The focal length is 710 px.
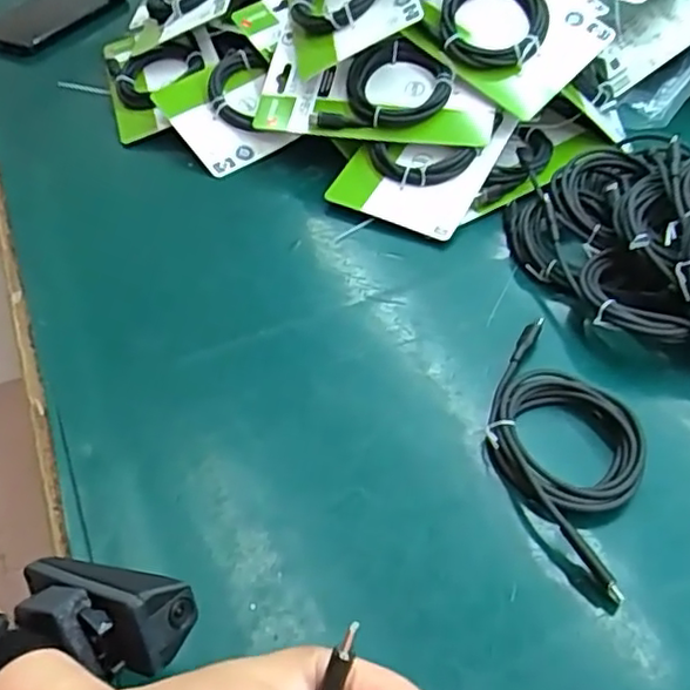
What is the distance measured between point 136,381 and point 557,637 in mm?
265

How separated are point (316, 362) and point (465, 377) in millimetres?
87

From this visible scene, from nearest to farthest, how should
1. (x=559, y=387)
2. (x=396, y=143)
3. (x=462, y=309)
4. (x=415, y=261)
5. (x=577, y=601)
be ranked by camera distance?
(x=577, y=601) → (x=559, y=387) → (x=462, y=309) → (x=415, y=261) → (x=396, y=143)

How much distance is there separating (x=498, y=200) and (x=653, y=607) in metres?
0.304

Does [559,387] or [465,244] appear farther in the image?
[465,244]

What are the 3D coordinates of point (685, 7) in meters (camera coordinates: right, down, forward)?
(0.308, -0.305, 0.649)

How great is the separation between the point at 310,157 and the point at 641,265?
26.4 centimetres

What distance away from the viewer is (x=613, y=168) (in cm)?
51.8

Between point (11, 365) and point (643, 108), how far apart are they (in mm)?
1159

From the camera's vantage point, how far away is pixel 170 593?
10.22 inches

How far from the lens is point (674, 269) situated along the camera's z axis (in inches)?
15.94

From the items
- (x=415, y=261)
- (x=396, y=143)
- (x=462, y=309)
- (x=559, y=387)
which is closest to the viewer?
(x=559, y=387)

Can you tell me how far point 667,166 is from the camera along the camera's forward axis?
42.4 cm

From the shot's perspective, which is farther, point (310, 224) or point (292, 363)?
point (310, 224)

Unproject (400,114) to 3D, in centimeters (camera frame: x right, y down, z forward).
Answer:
(4.1, -17.1, 53.2)

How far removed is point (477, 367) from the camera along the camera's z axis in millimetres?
404

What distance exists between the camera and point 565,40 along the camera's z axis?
53.8 cm

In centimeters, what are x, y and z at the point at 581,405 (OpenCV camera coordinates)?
(13.2, 3.4, 39.1)

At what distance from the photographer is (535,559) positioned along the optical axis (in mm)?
331

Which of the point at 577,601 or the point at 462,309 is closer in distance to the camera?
the point at 577,601

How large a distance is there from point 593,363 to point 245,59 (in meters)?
0.378

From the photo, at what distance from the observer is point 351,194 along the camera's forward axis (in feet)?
1.696

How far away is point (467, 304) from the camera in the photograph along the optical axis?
44.0 centimetres
